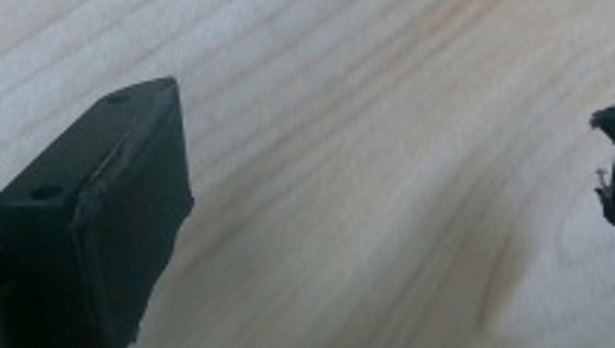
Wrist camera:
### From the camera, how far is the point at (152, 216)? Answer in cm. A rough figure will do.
9 centimeters

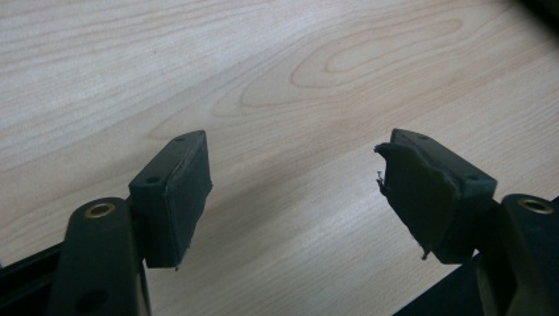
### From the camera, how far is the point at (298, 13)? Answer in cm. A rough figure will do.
16 centimeters

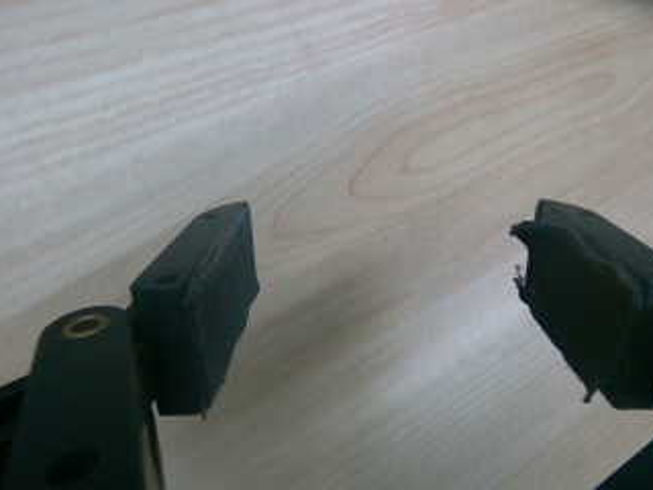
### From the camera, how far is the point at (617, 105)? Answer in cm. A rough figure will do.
17 centimeters

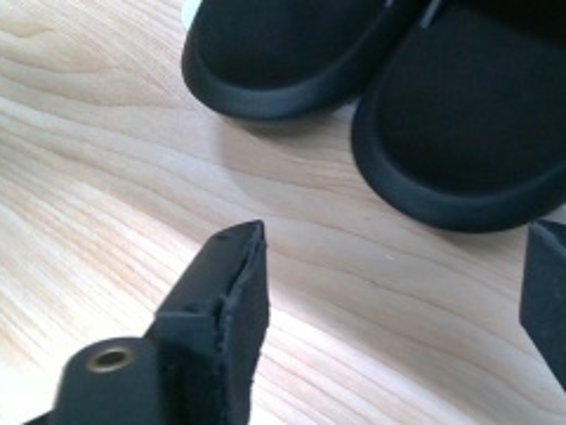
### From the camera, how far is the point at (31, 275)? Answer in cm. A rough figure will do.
23 centimeters

